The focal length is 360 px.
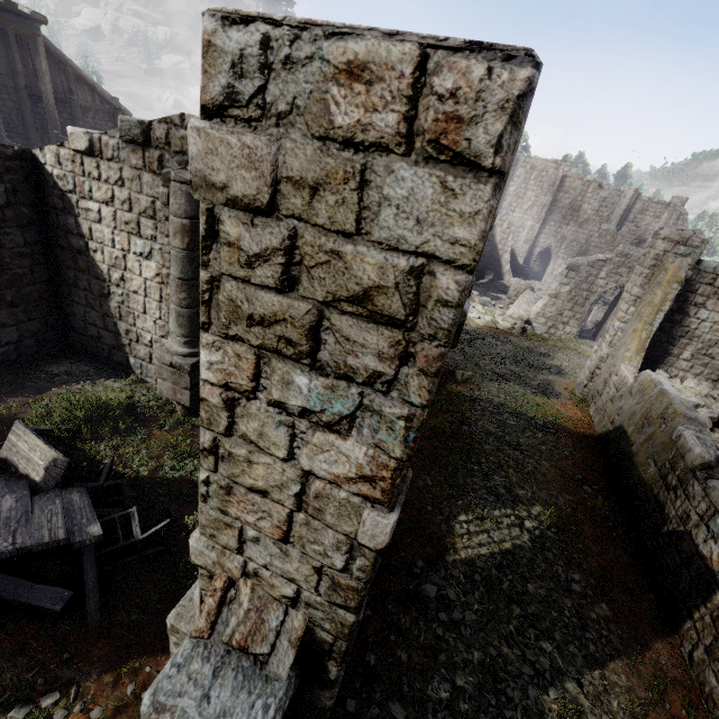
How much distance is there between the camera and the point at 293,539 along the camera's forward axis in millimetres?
2328

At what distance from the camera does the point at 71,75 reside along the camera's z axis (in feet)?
59.6

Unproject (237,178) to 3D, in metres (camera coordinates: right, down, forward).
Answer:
(-0.52, -0.78, 1.55)

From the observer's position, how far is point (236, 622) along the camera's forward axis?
2611 mm

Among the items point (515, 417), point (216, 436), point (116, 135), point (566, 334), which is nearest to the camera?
point (216, 436)

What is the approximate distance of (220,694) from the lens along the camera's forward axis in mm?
2355

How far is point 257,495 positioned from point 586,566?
27.9 feet

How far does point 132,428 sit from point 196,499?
101 inches

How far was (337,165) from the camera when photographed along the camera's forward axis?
142 cm

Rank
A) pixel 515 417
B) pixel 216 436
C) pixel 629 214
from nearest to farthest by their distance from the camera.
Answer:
pixel 216 436 → pixel 515 417 → pixel 629 214

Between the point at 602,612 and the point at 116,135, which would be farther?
the point at 116,135

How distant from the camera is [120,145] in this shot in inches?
295

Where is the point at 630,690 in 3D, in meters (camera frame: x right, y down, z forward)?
(4.29, 5.23, 5.68)

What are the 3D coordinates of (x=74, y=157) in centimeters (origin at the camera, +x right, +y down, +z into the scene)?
(-633, -449, 800)

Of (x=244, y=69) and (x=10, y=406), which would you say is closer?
(x=244, y=69)

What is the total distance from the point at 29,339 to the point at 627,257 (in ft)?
91.7

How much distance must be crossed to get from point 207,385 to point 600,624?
8.38 m

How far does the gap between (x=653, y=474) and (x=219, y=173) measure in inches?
455

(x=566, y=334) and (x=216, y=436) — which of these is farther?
(x=566, y=334)

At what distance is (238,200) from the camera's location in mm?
1581

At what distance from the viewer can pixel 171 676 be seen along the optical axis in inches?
93.7

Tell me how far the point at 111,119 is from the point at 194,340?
21.1 m

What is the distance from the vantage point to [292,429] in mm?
1994
